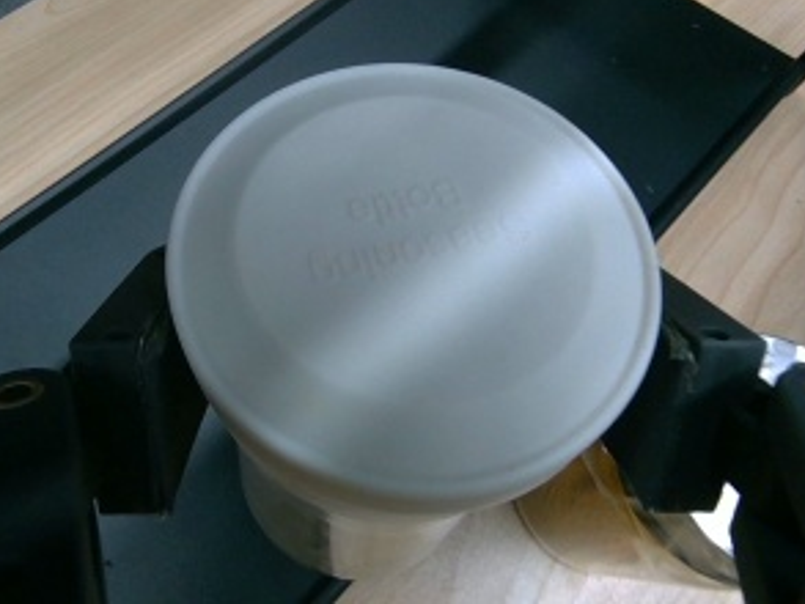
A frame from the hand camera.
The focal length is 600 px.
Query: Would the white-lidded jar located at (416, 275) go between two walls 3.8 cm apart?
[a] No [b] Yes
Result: a
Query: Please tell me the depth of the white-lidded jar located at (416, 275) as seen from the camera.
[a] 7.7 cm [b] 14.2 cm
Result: a
